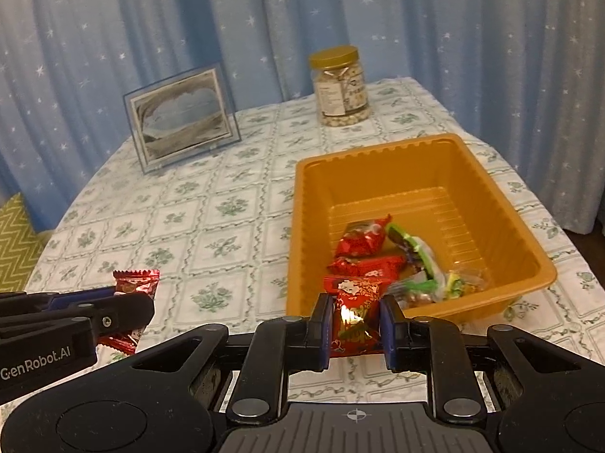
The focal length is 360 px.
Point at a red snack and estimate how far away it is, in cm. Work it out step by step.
Pixel: (363, 239)
Edge pixels: (359, 221), (367, 255)
Apparent span = √((367 − 359)² + (255 − 221)²) = 35 px
Actual span ≈ 3.6 cm
Distance = focal length × actual span / apparent span = 360 × 3.6 / 35 = 37.0 cm
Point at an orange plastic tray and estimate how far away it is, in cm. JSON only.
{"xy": [430, 182], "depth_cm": 47.1}
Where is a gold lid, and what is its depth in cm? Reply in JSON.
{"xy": [336, 56], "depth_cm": 61.2}
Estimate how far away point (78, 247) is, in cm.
49.8
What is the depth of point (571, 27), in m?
0.887
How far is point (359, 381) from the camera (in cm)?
27.8
